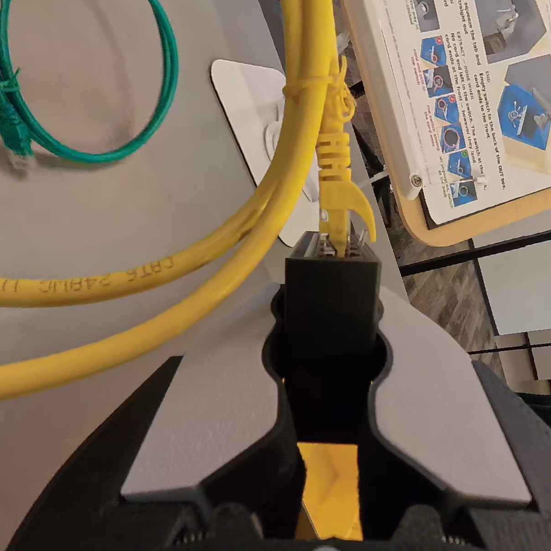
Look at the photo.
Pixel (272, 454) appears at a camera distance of 6.7 centimetres.
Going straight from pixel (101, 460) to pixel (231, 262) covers 4.8 centimetres.
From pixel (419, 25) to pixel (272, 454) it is 45.3 centimetres.
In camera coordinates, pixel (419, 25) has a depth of 38.7 centimetres.
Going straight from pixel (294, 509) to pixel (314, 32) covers 11.4 centimetres.
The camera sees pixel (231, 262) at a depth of 9.2 centimetres.
